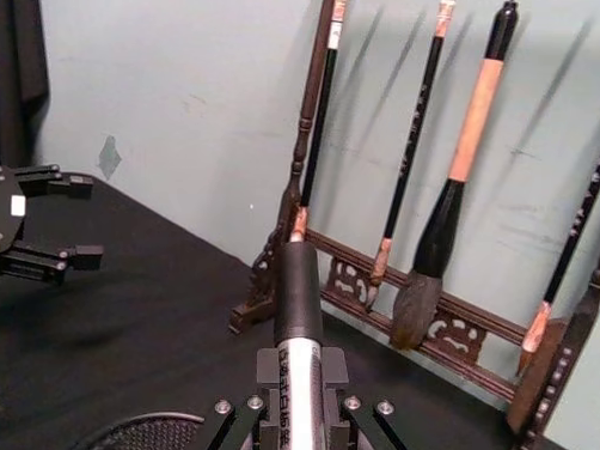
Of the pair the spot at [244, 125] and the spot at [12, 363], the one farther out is the spot at [244, 125].
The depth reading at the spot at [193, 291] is 510 mm.
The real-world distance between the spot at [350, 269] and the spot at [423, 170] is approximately 109 mm.
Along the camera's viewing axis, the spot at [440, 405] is 410 mm out.
